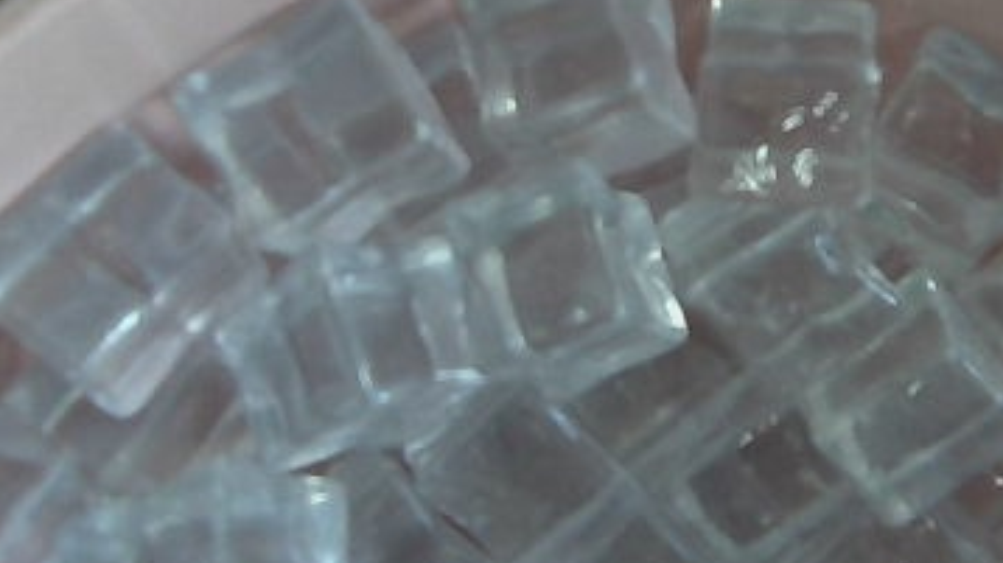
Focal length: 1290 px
Q: I'd like to know the width of the ice at x=113, y=264. I need it in cm.
A: 2.4
